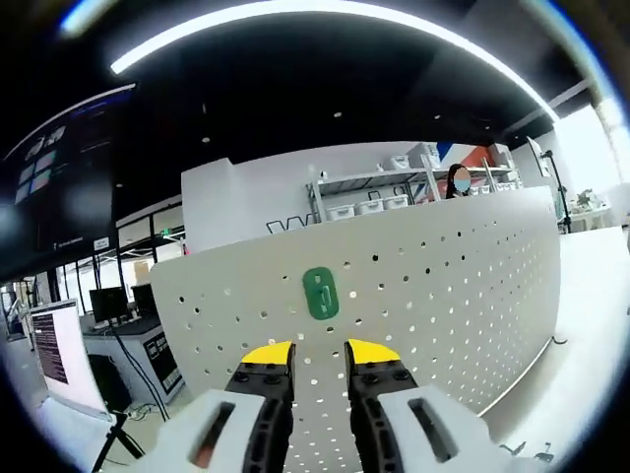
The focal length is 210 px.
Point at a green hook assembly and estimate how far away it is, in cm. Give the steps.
Location: (321, 293)
Opposite edges: (306, 296), (336, 289)
Size in pixels = √((336 − 306)² + (296 − 289)²) = 31 px
Actual size ≈ 2.5 cm
Depth = focal length × actual size / size in pixels = 210 × 2.5 / 31 = 16.9 cm
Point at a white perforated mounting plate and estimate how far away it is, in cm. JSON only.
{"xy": [444, 286], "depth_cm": 17.8}
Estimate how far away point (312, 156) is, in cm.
279.0
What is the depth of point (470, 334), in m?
0.18
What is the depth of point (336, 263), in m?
0.17
